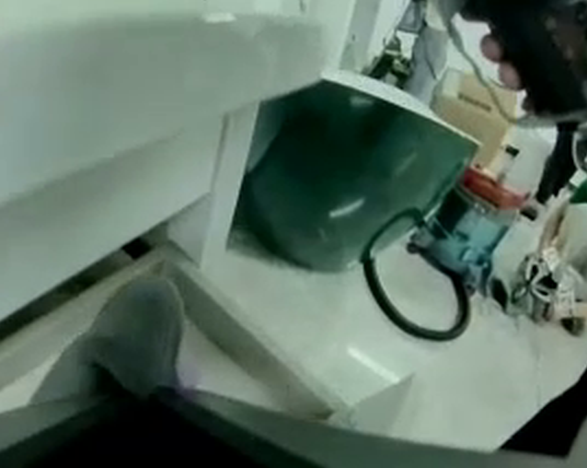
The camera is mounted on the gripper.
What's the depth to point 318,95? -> Its depth is about 0.650 meters.
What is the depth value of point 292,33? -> I'd estimate 0.189 meters.
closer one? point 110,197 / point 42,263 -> Point 42,263 sits closer.
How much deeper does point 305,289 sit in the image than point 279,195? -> The gap is 0.217 meters.
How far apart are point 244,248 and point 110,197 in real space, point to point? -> The distance is about 1.000 meters.
